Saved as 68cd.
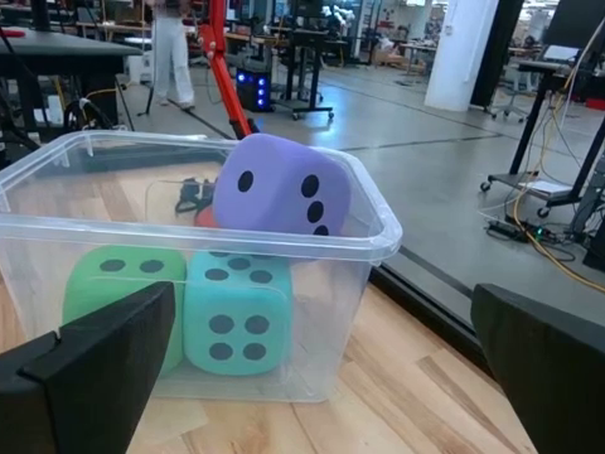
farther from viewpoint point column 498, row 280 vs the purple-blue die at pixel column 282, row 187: point column 498, row 280
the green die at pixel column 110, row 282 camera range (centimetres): 23.5
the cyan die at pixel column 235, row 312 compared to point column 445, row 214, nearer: cyan die at pixel column 235, row 312
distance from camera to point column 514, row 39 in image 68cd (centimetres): 574.9
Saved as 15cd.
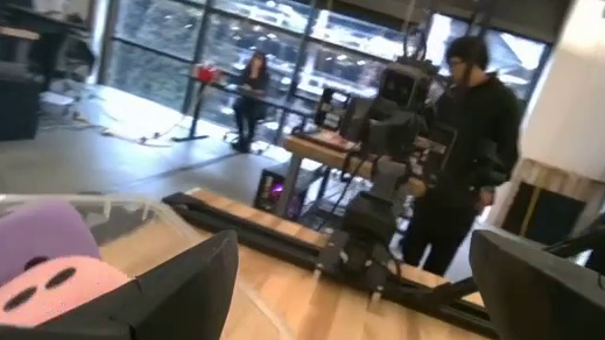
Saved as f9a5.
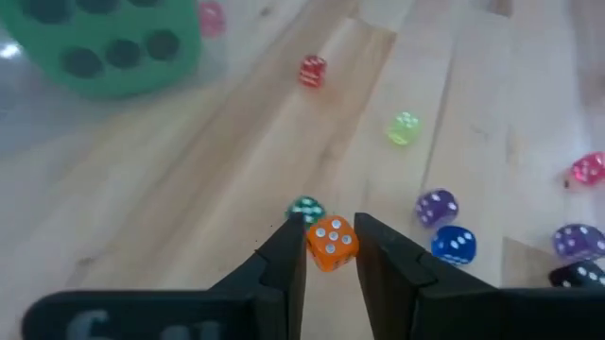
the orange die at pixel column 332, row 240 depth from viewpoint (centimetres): 9.7
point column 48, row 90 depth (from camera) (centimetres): 17.3
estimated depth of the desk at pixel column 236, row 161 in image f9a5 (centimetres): 15.9
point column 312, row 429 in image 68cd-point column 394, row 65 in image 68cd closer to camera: point column 312, row 429 in image 68cd
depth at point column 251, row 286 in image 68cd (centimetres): 24.1
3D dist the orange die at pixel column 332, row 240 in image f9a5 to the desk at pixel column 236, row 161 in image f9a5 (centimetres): 8.1
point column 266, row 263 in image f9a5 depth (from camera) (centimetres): 6.8
